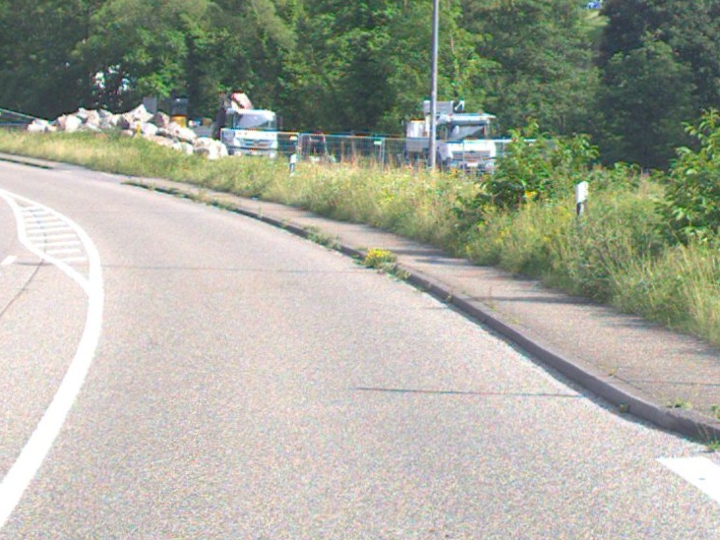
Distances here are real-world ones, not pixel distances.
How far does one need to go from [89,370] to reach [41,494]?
9.41 m

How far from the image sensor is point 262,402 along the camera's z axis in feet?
72.4

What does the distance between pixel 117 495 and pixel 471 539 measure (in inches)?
104

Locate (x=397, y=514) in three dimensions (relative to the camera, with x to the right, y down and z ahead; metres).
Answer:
(0.17, 1.09, 15.12)

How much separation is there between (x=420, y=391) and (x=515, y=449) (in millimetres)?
4507

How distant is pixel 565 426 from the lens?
788 inches

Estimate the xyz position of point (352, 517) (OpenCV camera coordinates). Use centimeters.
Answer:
(-3, 109, 1495)

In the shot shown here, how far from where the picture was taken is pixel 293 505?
15516mm

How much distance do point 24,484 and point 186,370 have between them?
884 cm

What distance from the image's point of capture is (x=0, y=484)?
1669 centimetres

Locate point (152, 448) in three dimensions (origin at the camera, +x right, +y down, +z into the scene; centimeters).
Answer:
(-115, 98, 1877)

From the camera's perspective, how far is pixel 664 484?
53.6 feet

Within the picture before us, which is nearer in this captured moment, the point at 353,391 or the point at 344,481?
the point at 344,481

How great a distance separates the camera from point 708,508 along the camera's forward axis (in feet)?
50.0

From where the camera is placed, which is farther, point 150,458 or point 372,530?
point 150,458

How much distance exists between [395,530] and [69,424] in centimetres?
624

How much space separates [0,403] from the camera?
22094 millimetres

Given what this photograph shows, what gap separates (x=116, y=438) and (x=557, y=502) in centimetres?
446

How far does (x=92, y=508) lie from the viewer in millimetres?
15691

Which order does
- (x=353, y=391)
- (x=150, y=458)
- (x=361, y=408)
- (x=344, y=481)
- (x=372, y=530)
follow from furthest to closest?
(x=353, y=391) > (x=361, y=408) > (x=150, y=458) > (x=344, y=481) > (x=372, y=530)

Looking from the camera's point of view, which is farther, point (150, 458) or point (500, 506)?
point (150, 458)

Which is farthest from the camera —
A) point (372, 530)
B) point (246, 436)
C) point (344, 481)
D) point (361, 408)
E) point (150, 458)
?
point (361, 408)

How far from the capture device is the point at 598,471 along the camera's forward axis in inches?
671
